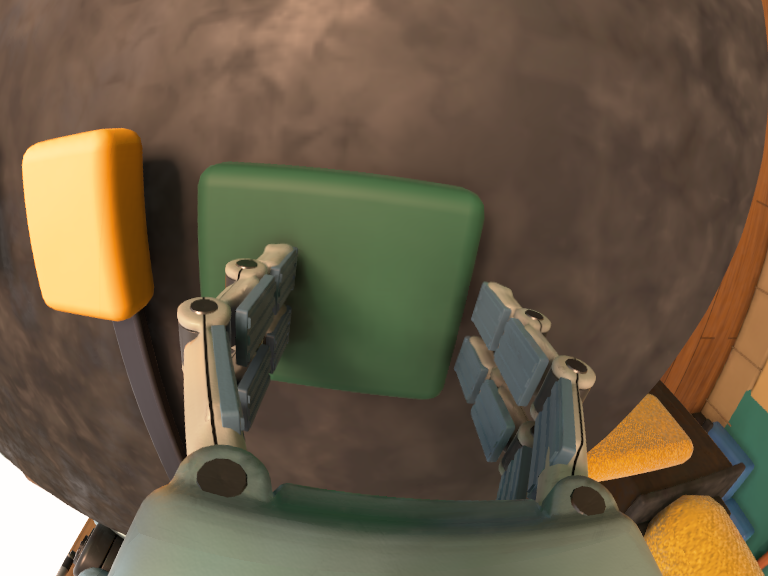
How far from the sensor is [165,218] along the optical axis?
174 mm

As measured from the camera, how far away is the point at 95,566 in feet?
1.05

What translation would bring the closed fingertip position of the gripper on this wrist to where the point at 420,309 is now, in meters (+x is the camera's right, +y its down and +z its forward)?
(0.017, -0.008, 0.012)

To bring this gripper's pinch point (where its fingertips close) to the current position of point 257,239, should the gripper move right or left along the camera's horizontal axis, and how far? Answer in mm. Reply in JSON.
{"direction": "left", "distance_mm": 54}

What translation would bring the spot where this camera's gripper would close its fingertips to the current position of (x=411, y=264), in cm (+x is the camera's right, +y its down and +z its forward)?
(1.2, -2.7, 0.4)

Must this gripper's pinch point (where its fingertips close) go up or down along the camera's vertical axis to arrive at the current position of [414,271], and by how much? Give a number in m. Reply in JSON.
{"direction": "up", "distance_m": 0.024}

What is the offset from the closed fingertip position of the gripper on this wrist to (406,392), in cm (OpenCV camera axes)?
(1.2, 3.6, 3.0)

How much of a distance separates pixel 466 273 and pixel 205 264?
11.8 cm

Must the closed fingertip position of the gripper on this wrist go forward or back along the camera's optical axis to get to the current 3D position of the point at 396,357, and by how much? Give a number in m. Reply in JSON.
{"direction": "forward", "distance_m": 0.022}

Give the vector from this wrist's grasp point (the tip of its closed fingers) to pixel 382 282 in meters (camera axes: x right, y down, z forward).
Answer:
(0.000, -0.019, 0.007)

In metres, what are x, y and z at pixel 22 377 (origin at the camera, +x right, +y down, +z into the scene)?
(-0.369, 0.091, 0.230)

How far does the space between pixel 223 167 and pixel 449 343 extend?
0.13 meters

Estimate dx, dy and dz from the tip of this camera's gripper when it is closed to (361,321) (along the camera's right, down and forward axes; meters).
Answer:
(-0.010, -0.002, 0.015)

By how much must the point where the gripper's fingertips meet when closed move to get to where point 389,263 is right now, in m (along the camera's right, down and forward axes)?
(0.003, -0.027, 0.004)

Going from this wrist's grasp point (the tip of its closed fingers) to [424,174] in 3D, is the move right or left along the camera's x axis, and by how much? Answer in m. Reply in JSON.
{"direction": "right", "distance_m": 0.020}

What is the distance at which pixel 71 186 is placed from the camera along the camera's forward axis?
0.11m

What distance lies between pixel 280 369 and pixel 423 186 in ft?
0.36

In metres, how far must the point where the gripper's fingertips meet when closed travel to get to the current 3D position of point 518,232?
0.09

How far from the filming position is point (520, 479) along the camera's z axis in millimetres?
90

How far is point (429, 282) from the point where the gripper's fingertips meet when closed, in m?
0.03
